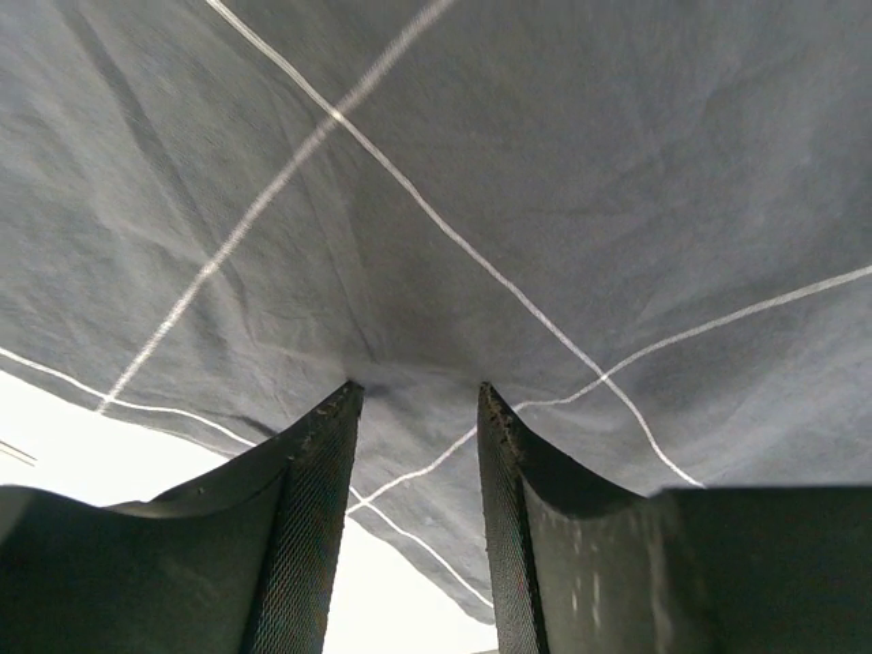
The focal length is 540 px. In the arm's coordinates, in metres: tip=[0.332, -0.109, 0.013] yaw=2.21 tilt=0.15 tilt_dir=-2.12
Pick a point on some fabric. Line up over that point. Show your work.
Fabric: pixel (537, 198)
Spot straight below the gripper: (414, 391)
Offset right in the image ≈ 0.026 m
Offset up in the image ≈ 0.065 m
Image right, in the arm's axes = (cos(yaw), sin(yaw)) = (cos(2.21), sin(2.21)) = (-0.597, 0.803)
Image up, in the arm's axes = (-sin(yaw), cos(yaw)) = (-0.803, -0.597)
Move = offset right × image right + offset up × image up = 0.026 × (-0.597, 0.803) + 0.065 × (-0.803, -0.597) = (-0.068, -0.018) m
New position = tip + move = (0.332, -0.109) + (-0.068, -0.018) = (0.264, -0.127) m
Length of the move = √((-0.068)² + (-0.018)²) = 0.070 m
Lined up before moving (within 0.02 m)? 0.070 ≥ 0.02, so no
